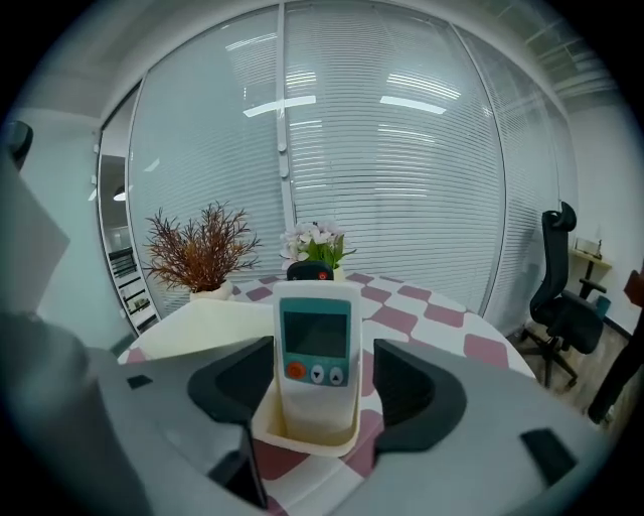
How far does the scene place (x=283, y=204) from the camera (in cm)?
56.0

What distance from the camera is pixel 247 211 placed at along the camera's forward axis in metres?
0.58

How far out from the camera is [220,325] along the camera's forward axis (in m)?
0.19

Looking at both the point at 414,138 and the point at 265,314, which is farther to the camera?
the point at 414,138

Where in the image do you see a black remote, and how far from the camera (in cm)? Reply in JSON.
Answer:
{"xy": [309, 270], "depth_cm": 14.4}

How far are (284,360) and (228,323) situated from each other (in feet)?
0.50

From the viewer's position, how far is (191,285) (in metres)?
0.27

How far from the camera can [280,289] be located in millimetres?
87

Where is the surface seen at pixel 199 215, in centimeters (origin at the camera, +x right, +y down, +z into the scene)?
(-57.0, -21.9, 58.6)

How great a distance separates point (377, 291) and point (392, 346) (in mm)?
347

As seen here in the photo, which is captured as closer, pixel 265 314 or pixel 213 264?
pixel 265 314

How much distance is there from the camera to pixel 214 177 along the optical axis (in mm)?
541

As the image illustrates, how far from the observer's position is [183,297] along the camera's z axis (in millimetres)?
714

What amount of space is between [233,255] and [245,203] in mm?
356

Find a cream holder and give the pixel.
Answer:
(303, 434)

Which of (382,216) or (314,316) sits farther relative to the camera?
(382,216)

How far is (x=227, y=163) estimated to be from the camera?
526 mm

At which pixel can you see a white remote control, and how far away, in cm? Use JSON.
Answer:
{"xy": [317, 349], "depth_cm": 8.0}

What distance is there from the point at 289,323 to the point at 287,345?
15 millimetres

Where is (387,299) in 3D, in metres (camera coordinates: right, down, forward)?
(0.164, 0.094, 0.351)
